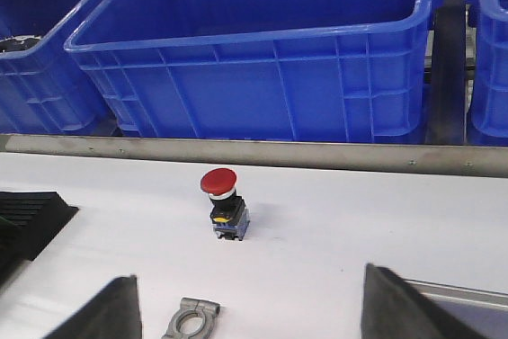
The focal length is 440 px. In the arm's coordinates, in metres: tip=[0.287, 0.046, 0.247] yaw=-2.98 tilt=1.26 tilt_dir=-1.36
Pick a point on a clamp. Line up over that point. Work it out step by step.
Clamp: pixel (191, 327)
Where the gripper would land: below the picture
Error right in the picture: about -0.097 m
Error up in the picture: about 0.165 m
Picture right, in the arm's axes = (cos(yaw), sin(yaw)) = (cos(-2.98), sin(-2.98)) = (-0.987, -0.161)
Picture up, in the arm's axes = (-sin(yaw), cos(yaw)) = (0.161, -0.987)
Move = error right * picture right + error up * picture up = -0.097 * (-0.987, -0.161) + 0.165 * (0.161, -0.987) = (0.122, -0.147) m
New position = tip + move = (0.287, 0.046) + (0.122, -0.147) = (0.409, -0.101) m
Length of the move = sqrt(0.122^2 + (-0.147)^2) = 0.191 m
Already lined up (within 0.02 m)? 0.191 >= 0.02, so no
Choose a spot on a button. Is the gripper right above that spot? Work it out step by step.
Button: pixel (222, 203)
Where the gripper would land: below the picture
Error right in the picture: about -0.060 m
Error up in the picture: about 0.273 m
Picture right, in the arm's axes = (cos(yaw), sin(yaw)) = (cos(-2.98), sin(-2.98)) = (-0.987, -0.161)
Picture up, in the arm's axes = (-sin(yaw), cos(yaw)) = (0.161, -0.987)
Move = error right * picture right + error up * picture up = -0.060 * (-0.987, -0.161) + 0.273 * (0.161, -0.987) = (0.103, -0.260) m
New position = tip + move = (0.287, 0.046) + (0.103, -0.260) = (0.390, -0.214) m
Length of the move = sqrt(0.103^2 + (-0.260)^2) = 0.280 m
Lined up (within 0.02 m)? 0.280 >= 0.02, so no
